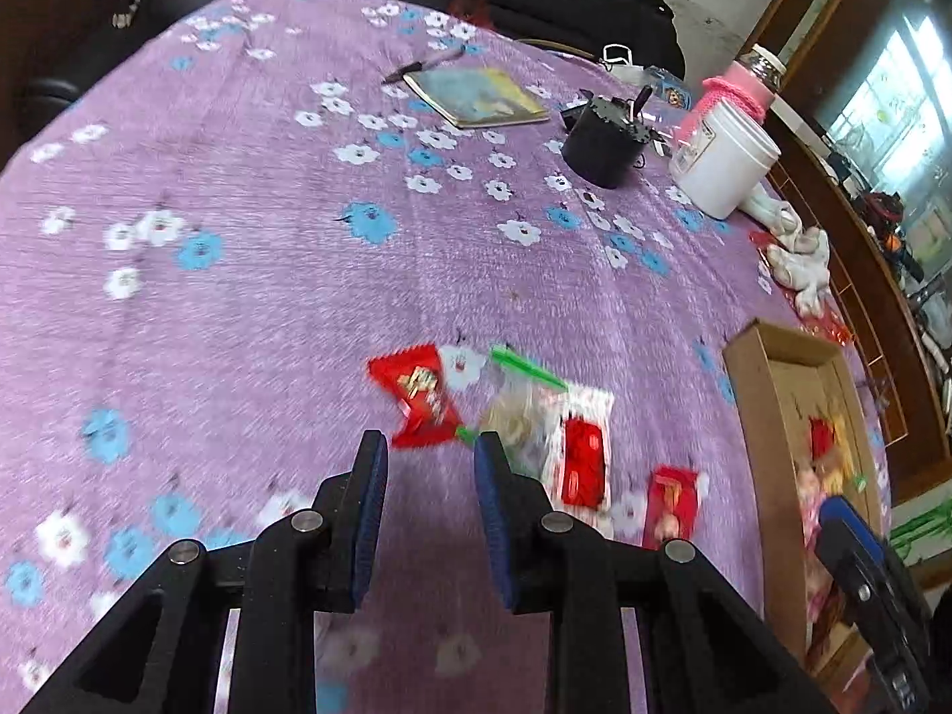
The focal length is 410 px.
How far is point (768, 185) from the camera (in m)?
0.47
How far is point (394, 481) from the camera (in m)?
0.15
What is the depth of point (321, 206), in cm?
20.5
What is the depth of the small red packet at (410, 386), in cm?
17.4
